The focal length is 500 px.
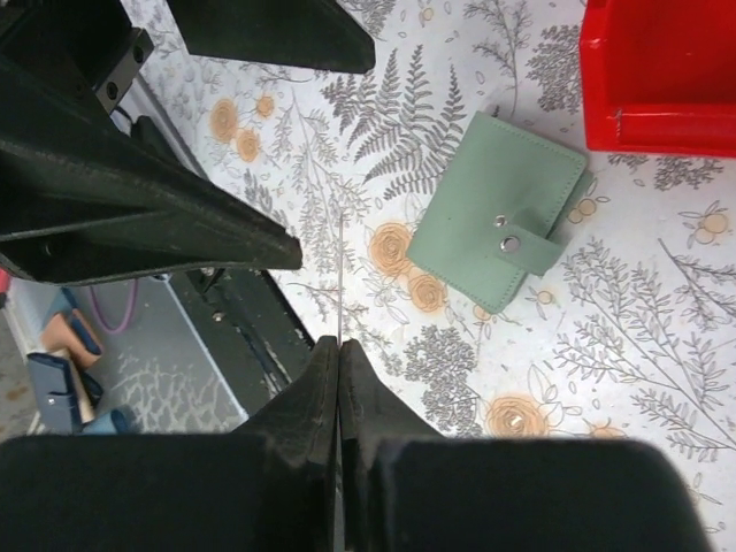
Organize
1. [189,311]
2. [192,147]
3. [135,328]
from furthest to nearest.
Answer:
[135,328] > [189,311] > [192,147]

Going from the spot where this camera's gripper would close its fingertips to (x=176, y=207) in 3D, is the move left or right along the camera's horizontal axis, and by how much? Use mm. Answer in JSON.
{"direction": "left", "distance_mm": 38}

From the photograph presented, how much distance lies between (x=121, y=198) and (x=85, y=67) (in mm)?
78

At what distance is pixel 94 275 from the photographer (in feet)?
0.462

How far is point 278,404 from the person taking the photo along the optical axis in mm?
90

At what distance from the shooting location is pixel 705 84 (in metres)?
0.252

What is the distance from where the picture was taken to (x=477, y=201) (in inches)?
12.16

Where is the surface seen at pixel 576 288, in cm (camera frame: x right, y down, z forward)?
(12.3, 0.7, 29.9)

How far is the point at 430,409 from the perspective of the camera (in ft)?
1.210

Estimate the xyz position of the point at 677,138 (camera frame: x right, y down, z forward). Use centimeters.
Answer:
(13.9, -6.2, 23.0)

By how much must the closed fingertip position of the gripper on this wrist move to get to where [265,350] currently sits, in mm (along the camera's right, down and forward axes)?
(-89, 50, 315)

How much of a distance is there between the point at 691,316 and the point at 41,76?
305 mm

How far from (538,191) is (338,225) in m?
0.161

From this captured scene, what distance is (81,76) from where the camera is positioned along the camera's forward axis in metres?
0.149

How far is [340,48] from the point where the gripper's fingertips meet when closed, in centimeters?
10.0

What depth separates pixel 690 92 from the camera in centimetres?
25.6

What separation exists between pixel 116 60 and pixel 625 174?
253mm

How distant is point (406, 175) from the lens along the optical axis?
354 millimetres

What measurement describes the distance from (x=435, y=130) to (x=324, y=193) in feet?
0.346

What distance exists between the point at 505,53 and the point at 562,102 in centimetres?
4.8

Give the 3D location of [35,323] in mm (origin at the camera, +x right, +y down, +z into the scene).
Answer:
(-538, 77, 771)

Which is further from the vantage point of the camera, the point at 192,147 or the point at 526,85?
the point at 192,147

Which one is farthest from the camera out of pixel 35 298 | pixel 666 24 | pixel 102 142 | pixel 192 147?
pixel 35 298

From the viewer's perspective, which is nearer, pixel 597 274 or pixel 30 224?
pixel 30 224

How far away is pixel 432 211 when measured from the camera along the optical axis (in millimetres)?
329

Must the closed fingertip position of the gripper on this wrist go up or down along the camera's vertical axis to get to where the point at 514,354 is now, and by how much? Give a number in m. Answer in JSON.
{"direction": "down", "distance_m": 0.031}
